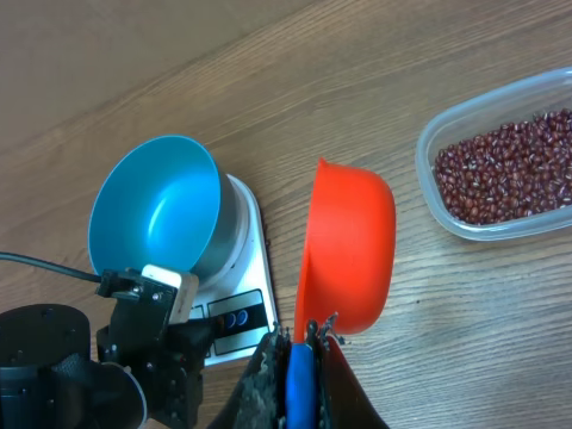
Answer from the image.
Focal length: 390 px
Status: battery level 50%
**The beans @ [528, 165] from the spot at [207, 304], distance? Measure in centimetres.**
Roughly 33.9cm.

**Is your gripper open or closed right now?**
My gripper is closed on the handle of the scoop.

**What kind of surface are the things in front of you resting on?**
They are on a wooden surface with visible grain.

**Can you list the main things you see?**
A blue bowl, a white scale, a red scoop and a clear container of beans.

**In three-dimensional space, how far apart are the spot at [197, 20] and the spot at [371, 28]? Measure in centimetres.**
23.8cm

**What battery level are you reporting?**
50%

